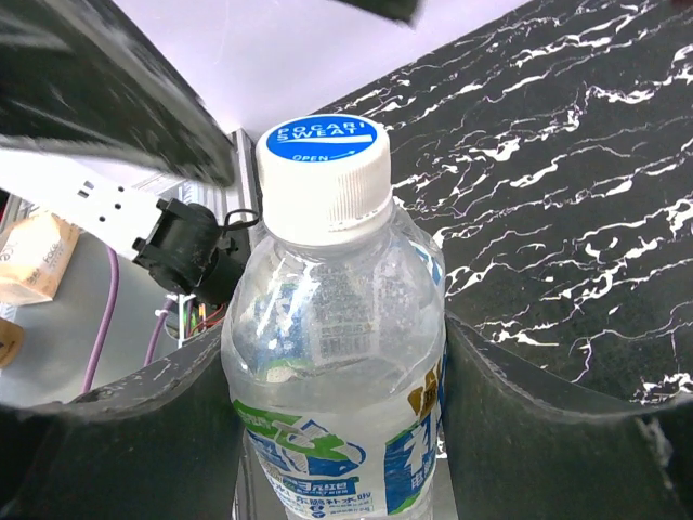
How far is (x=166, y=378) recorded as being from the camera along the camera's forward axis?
85mm

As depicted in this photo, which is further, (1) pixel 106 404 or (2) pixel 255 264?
(2) pixel 255 264

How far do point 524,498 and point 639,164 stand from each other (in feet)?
1.52

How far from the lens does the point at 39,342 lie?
2.117ft

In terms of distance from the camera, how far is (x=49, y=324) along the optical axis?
2.161ft

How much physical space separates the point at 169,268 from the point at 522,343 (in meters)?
0.35

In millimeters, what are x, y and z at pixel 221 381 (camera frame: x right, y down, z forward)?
(-32, 29, 105)

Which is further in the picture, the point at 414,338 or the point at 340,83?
the point at 340,83

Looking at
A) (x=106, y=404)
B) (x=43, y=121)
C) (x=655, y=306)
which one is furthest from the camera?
(x=655, y=306)

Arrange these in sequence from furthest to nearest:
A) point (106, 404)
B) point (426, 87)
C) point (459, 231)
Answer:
point (426, 87) > point (459, 231) > point (106, 404)

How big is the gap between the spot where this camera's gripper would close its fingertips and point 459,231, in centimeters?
34.5

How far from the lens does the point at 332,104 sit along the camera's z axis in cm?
66.2

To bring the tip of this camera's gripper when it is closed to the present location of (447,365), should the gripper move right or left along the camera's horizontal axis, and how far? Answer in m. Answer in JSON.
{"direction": "right", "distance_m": 0.030}

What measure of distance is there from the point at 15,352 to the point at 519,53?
863 mm

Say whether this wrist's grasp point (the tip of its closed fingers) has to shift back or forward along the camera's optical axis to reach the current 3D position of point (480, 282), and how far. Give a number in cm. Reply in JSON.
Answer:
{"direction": "forward", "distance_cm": 28.1}

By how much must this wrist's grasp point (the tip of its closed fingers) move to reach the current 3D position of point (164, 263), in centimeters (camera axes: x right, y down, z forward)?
(-18.4, -2.0, 27.1)

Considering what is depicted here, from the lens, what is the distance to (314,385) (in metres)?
0.10

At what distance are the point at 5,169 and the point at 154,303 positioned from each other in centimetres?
27.0

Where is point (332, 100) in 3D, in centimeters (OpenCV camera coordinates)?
(-2.8, -26.1, 67.2)

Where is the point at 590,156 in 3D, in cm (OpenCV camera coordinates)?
(25.7, -11.6, 45.1)

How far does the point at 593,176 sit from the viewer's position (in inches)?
17.27

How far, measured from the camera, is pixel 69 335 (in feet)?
2.06

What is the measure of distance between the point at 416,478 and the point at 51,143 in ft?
0.42

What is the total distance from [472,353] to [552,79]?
0.54m

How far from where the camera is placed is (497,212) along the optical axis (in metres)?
0.46

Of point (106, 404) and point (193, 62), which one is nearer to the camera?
point (106, 404)

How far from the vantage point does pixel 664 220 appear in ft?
1.28
